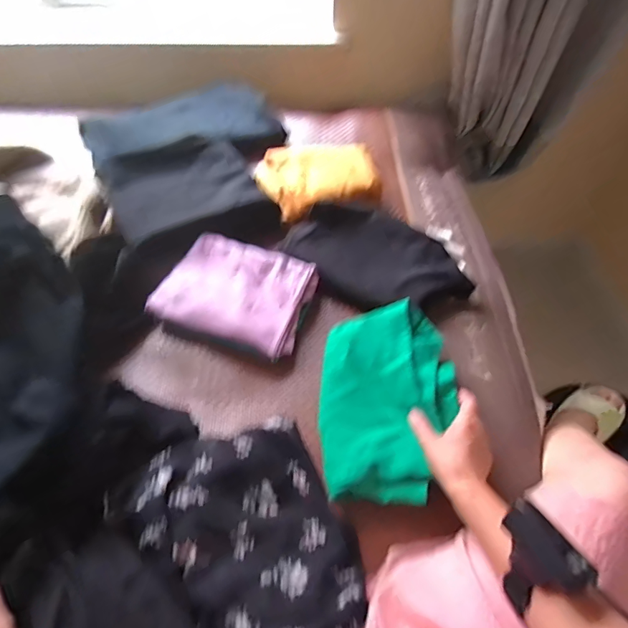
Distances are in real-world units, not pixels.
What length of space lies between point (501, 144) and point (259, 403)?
862 mm

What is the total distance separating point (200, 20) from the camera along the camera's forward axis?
1084mm

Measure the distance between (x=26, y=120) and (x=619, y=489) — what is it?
128.7cm

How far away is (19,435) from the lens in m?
0.459

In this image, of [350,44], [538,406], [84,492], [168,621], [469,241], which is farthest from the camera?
[350,44]

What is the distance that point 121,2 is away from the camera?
108.8cm

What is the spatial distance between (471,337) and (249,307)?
0.338m

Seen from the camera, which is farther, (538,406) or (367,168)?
(367,168)

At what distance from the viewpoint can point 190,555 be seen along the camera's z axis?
437mm

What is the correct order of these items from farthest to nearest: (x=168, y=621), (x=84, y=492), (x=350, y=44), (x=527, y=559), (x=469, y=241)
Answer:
1. (x=350, y=44)
2. (x=469, y=241)
3. (x=84, y=492)
4. (x=168, y=621)
5. (x=527, y=559)

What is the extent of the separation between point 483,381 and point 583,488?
181 mm

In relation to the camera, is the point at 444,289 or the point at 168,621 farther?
the point at 444,289

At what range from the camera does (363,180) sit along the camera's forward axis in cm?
79.2

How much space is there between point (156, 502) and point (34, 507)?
112 millimetres

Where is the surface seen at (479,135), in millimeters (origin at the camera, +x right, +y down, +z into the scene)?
(401, -435, 1057)

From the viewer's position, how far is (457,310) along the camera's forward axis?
0.692m

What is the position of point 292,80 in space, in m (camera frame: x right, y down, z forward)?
(-0.055, -0.584, 1.088)

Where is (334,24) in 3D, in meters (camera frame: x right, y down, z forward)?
(0.045, -0.637, 0.958)

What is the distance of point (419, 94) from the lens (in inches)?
39.23

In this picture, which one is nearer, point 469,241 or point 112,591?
point 112,591

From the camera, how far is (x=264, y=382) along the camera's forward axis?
0.624 meters

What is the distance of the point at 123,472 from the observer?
498mm

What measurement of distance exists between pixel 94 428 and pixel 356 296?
419 millimetres
